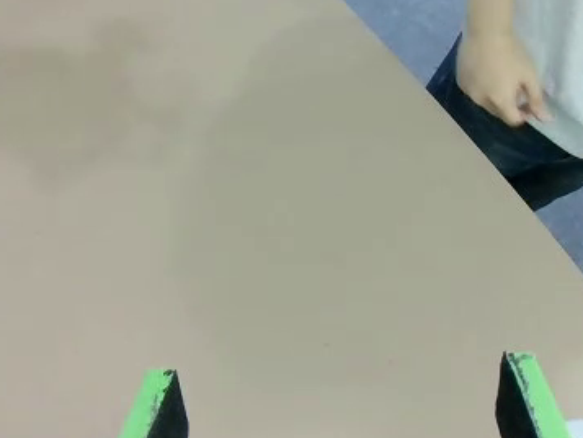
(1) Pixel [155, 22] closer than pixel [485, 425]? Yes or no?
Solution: no
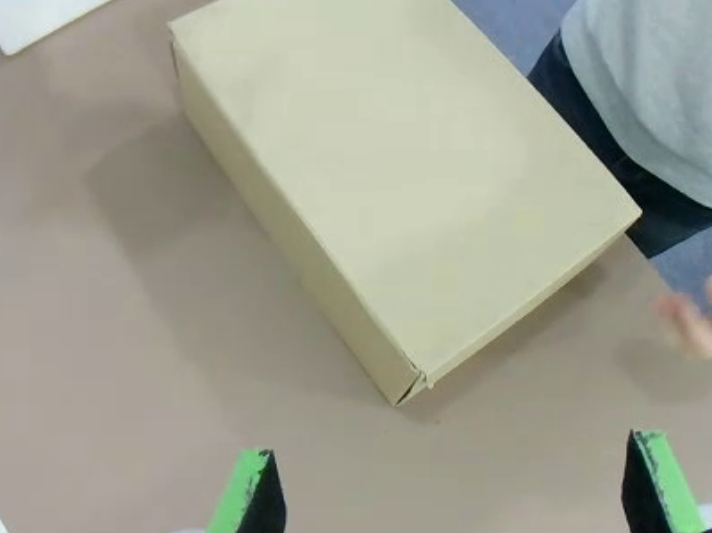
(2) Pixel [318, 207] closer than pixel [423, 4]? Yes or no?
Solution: yes
